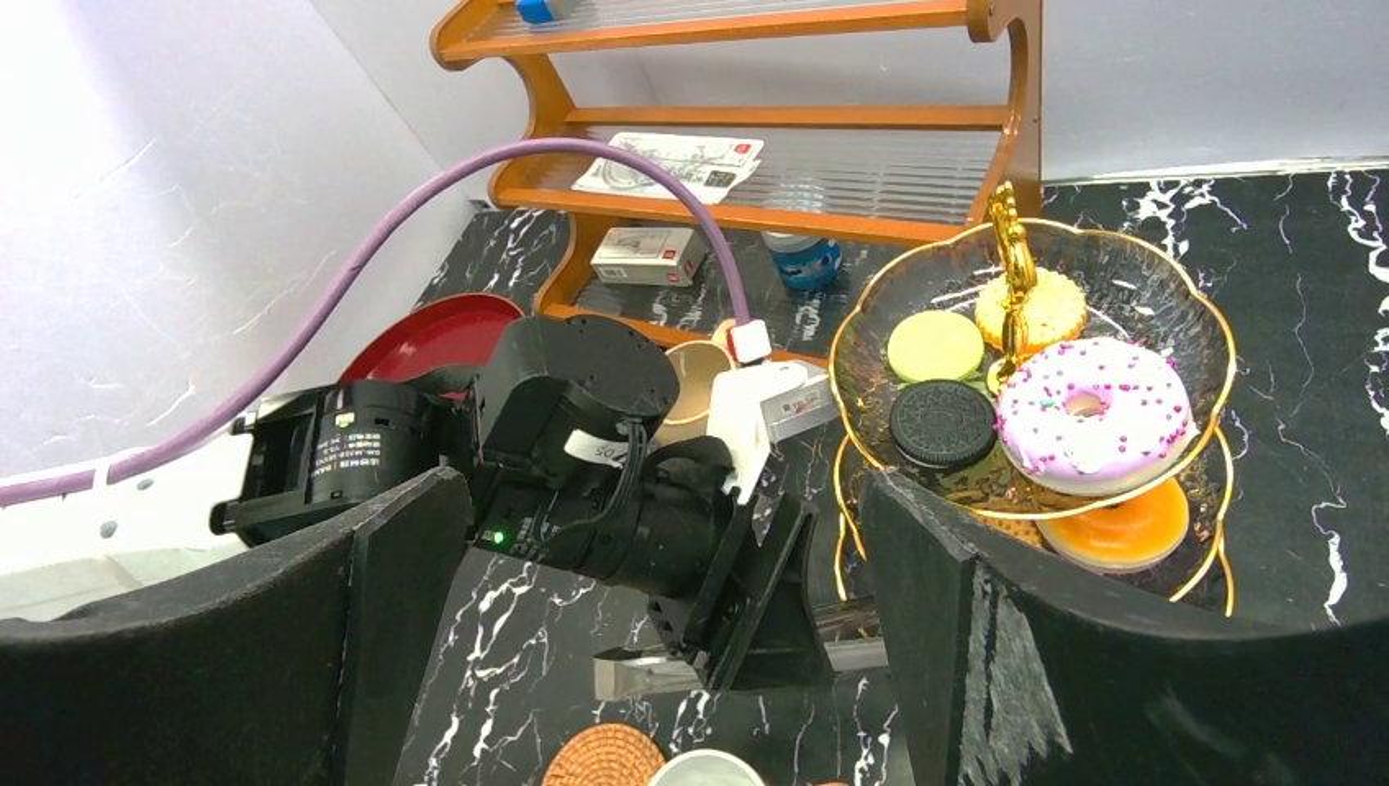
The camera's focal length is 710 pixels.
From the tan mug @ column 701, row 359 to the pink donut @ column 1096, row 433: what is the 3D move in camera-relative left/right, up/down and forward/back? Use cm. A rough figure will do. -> Right 14 centimetres, then down 5 centimetres, then back 34 centimetres.
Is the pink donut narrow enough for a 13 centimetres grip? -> Yes.
